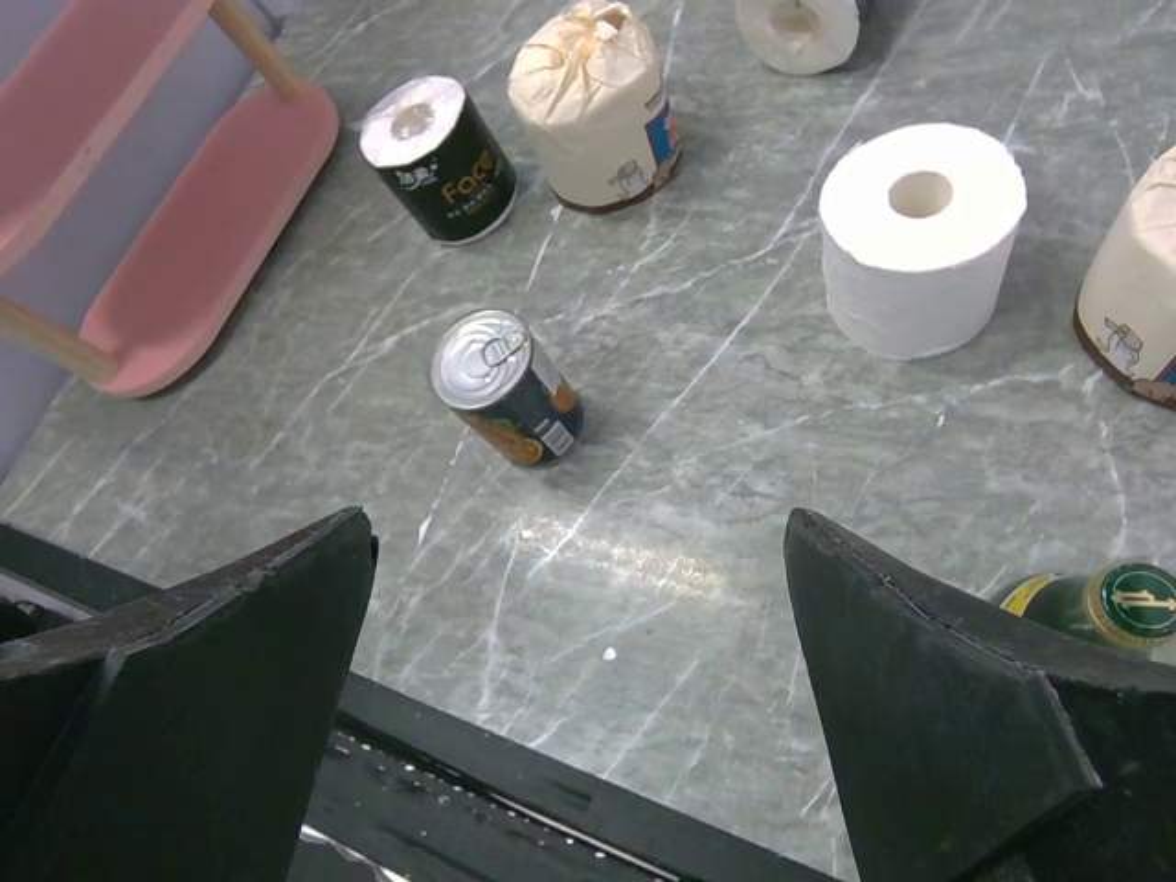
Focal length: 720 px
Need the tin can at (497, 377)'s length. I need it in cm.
approximately 12.4 centimetres

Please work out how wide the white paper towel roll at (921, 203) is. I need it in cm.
approximately 10.3 centimetres

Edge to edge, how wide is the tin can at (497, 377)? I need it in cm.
approximately 6.5 centimetres

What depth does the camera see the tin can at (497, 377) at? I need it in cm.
approximately 45.8 centimetres

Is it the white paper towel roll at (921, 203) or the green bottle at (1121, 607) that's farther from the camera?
the white paper towel roll

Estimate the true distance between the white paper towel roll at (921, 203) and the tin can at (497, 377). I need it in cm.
approximately 28.3 centimetres

